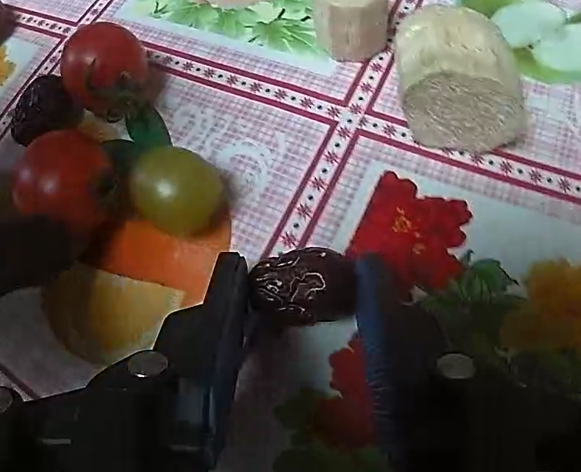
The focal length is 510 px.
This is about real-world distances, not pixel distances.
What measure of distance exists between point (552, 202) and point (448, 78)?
4.8 centimetres

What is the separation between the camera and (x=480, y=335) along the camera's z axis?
0.401 feet

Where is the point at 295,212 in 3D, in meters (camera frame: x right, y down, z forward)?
(0.001, -0.007, 0.143)

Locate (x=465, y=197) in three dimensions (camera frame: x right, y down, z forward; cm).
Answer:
(4.9, -1.0, 13.8)

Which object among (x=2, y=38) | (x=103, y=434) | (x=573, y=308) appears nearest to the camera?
(x=103, y=434)

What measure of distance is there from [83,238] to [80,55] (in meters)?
0.059

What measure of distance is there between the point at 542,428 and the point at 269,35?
0.152m

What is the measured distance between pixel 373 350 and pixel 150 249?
7.8 centimetres

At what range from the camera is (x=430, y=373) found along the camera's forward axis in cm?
8.3

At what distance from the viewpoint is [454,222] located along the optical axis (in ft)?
0.445

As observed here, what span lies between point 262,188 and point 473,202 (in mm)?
60

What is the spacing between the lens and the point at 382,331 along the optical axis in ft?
0.307

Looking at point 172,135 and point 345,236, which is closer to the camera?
point 345,236

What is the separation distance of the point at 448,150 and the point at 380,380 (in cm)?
8.5

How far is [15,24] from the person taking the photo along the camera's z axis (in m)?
0.197

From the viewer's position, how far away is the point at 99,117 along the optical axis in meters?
0.160

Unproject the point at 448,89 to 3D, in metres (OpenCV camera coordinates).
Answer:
(0.042, -0.037, 0.125)

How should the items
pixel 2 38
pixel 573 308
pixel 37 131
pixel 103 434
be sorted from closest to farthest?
pixel 103 434 < pixel 573 308 < pixel 37 131 < pixel 2 38

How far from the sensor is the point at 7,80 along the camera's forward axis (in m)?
0.182

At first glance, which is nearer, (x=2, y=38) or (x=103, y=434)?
(x=103, y=434)

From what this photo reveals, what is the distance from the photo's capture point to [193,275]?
13.9 cm

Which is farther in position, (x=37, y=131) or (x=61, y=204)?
(x=37, y=131)

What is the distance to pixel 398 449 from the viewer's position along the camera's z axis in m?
0.071
